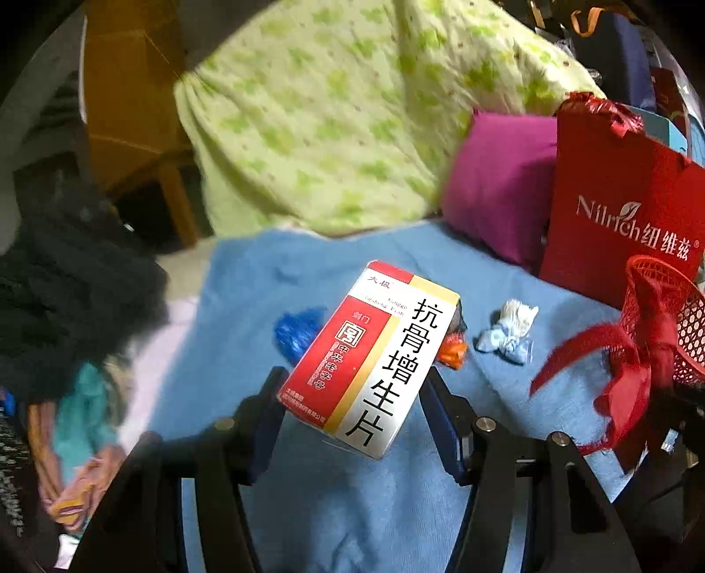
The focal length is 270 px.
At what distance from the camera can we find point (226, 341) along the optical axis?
0.480 m

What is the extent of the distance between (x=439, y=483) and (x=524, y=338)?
22.9 centimetres

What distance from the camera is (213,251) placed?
0.691 metres

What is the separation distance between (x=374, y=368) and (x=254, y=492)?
0.886ft

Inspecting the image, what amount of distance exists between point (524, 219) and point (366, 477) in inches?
19.91

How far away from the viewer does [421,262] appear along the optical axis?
0.567 meters

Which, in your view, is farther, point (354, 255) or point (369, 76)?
point (369, 76)

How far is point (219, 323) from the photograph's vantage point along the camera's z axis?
0.533m

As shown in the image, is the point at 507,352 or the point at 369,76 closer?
the point at 507,352

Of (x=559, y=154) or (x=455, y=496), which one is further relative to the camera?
(x=559, y=154)

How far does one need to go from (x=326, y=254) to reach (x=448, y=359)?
17.41 inches

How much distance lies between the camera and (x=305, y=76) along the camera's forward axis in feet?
2.394

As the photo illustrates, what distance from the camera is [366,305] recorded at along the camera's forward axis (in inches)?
4.56

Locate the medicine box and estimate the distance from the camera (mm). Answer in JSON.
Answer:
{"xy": [375, 357], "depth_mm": 103}

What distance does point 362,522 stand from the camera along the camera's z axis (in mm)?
199

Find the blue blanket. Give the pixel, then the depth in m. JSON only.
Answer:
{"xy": [309, 507], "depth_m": 0.221}

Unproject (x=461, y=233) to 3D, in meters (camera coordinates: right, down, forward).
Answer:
(0.289, -0.179, 0.654)

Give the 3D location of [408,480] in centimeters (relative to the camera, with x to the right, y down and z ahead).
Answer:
(5.7, 18.2, 22.8)

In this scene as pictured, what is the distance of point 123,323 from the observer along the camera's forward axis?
0.467m
